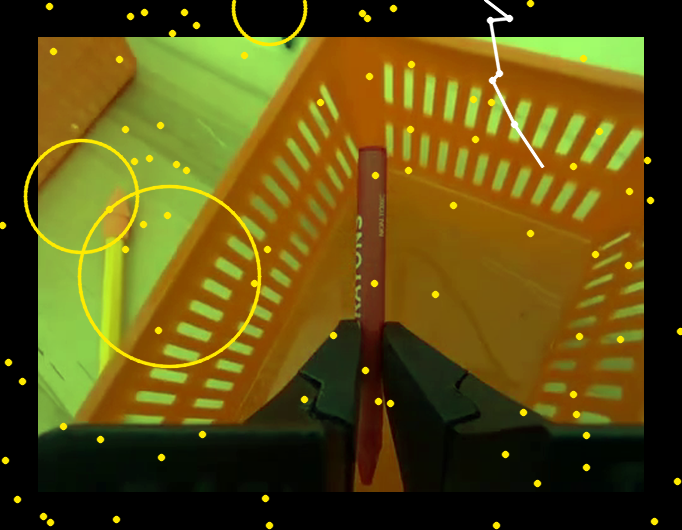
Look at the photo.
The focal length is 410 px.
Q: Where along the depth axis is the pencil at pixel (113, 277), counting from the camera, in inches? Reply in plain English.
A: Depth: 6.9 in.
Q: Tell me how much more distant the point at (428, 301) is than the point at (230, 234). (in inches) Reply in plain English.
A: My estimate is 1.1 in.
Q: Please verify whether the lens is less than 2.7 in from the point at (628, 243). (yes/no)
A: no
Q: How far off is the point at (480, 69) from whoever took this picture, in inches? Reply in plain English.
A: The point at (480, 69) sits about 4.5 in away.
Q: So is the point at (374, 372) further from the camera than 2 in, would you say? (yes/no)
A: yes
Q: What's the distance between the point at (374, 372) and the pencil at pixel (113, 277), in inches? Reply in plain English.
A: That's roughly 5.1 in.
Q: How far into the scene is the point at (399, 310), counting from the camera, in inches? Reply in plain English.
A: 5.8 in or so.
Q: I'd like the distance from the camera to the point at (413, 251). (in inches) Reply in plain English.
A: Roughly 6.1 in from the viewpoint.
